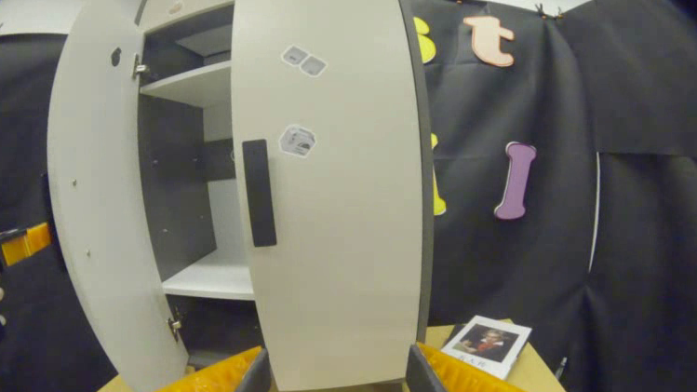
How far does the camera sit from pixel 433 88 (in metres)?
0.39

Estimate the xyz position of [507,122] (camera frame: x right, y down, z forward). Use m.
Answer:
(0.225, -0.126, 0.368)

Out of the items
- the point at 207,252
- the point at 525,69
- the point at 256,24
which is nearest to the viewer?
the point at 256,24

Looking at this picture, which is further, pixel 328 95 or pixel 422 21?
pixel 422 21

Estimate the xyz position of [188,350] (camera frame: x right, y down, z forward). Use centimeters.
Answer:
(-15.3, 16.2, 21.6)

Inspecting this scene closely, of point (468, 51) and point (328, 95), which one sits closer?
point (328, 95)

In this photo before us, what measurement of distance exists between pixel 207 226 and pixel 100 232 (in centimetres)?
15.0

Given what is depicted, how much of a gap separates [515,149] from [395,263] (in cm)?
31.2

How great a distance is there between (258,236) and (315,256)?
0.04m

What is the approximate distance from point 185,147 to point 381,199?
0.706 feet

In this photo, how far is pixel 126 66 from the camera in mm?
167

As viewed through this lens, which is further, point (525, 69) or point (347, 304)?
point (525, 69)

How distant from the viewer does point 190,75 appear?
0.20 meters

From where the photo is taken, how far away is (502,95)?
1.203 feet

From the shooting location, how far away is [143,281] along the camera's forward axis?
0.18 m

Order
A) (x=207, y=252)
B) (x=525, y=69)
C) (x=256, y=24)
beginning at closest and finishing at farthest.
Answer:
(x=256, y=24) < (x=207, y=252) < (x=525, y=69)

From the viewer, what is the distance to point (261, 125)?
0.504 ft

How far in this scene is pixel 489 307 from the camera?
0.40 metres

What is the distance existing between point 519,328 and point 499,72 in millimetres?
385

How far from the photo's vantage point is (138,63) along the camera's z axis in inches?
7.10

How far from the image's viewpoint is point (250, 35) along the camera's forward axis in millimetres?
146

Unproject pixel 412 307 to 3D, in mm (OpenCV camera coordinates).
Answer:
(43, 80, 176)

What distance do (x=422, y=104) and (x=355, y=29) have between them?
0.07m
